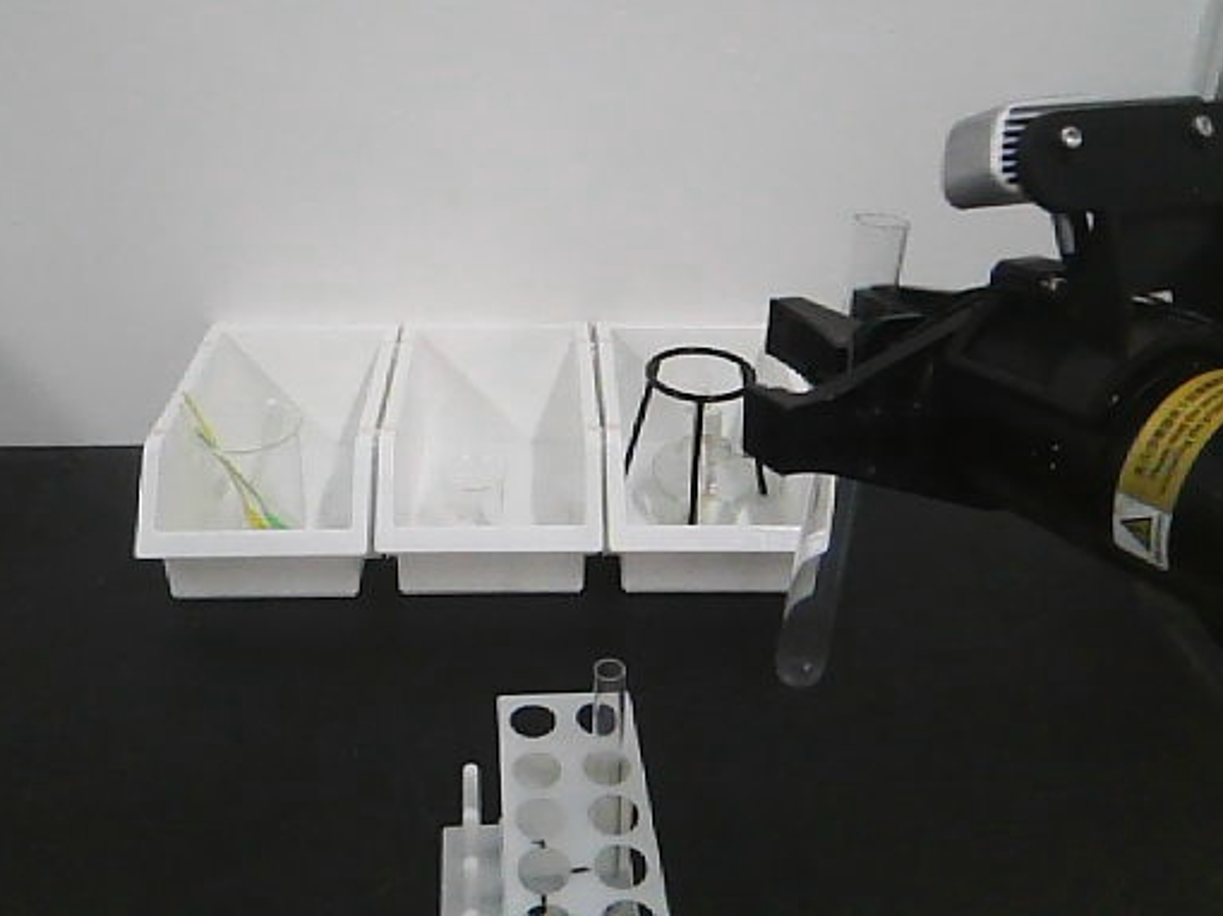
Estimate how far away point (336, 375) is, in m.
0.980
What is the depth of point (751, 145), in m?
0.918
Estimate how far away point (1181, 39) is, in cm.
89.3
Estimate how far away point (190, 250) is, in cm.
94.4
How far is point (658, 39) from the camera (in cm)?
88.5
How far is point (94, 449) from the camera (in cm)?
102.3
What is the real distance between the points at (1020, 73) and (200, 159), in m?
0.637
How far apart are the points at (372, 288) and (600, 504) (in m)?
0.287
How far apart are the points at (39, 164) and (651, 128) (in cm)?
47.9
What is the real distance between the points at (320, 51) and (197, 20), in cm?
9.3
